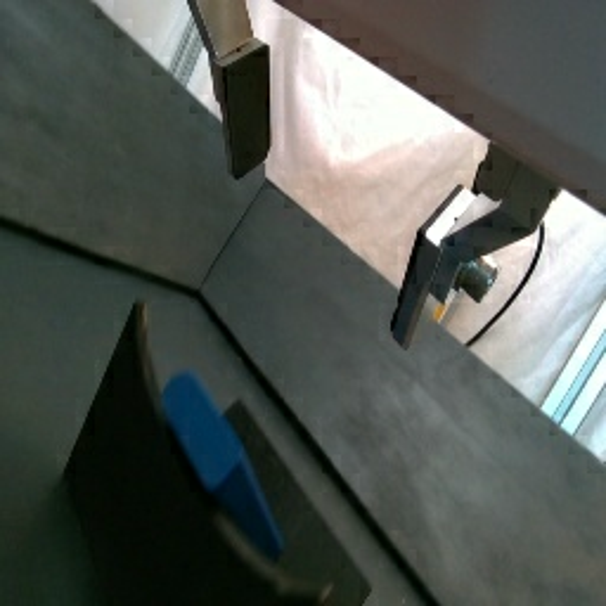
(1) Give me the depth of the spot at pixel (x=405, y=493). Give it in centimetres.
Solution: Approximately 33.0 cm.
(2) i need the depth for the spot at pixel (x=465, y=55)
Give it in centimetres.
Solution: Approximately 6.9 cm.
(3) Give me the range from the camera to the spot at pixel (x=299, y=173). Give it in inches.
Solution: Approximately 26.8 in.
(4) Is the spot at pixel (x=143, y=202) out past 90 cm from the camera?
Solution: No.
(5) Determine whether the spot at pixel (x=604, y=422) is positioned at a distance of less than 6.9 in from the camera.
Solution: No.
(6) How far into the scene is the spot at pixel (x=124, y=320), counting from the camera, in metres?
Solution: Approximately 0.318 m.
